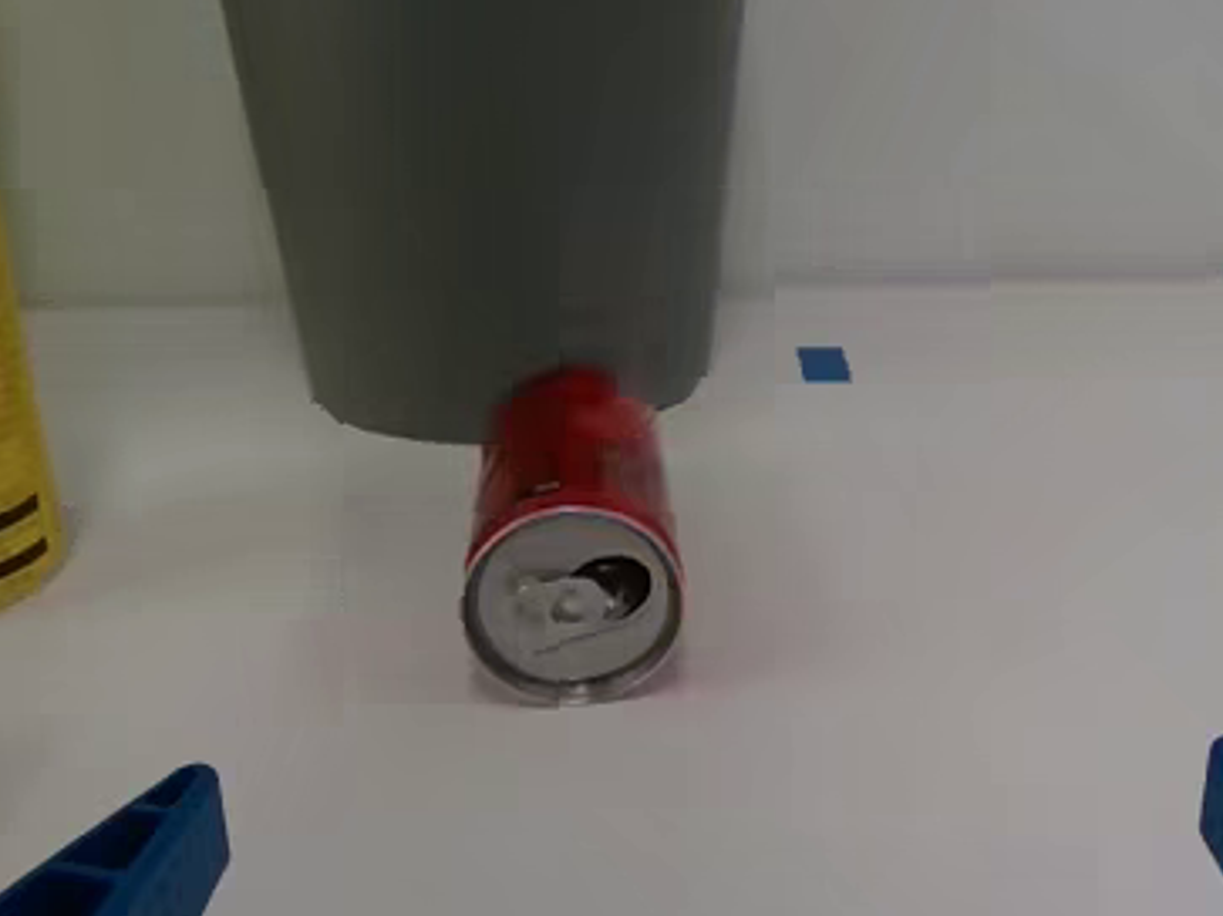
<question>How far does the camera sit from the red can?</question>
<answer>around 30.7 centimeters</answer>
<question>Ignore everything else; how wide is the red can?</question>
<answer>around 4.6 centimeters</answer>
